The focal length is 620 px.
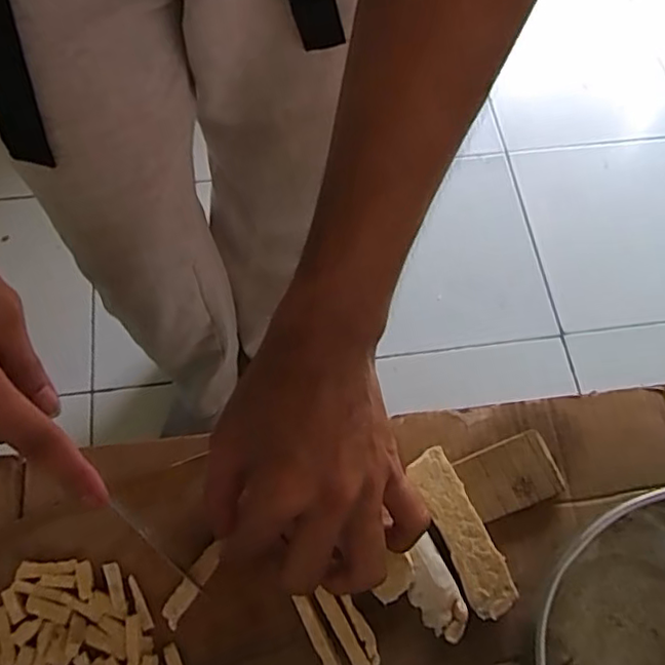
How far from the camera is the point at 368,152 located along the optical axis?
291 millimetres

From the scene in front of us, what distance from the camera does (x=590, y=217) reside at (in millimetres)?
1451

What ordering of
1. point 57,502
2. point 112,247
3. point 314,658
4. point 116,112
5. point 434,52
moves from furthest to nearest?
1. point 112,247
2. point 116,112
3. point 57,502
4. point 314,658
5. point 434,52

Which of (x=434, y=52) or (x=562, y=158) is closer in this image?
(x=434, y=52)

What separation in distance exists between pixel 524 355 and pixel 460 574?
2.685 ft

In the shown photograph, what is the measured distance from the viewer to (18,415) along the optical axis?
287mm

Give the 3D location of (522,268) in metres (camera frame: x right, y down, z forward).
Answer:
(0.351, -0.118, 1.149)

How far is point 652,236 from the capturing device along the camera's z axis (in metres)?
1.338

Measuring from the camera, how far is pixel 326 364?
299mm

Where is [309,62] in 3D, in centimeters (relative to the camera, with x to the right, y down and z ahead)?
(-1.9, -22.2, 51.2)

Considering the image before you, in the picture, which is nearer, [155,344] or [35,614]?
[35,614]

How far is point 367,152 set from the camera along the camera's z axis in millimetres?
291

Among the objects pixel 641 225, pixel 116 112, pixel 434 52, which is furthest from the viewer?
pixel 641 225

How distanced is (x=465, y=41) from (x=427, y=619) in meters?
0.285

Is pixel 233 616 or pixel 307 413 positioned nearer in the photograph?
pixel 307 413

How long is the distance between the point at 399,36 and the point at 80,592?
0.317 metres

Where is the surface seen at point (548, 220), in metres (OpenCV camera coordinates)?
(0.524, -0.273, 1.514)

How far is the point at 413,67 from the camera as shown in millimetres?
277

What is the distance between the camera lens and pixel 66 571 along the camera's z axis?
1.083 ft

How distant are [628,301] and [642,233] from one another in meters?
0.151

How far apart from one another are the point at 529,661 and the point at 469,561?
6.0 centimetres

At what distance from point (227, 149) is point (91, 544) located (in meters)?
0.428

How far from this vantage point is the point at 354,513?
288 millimetres
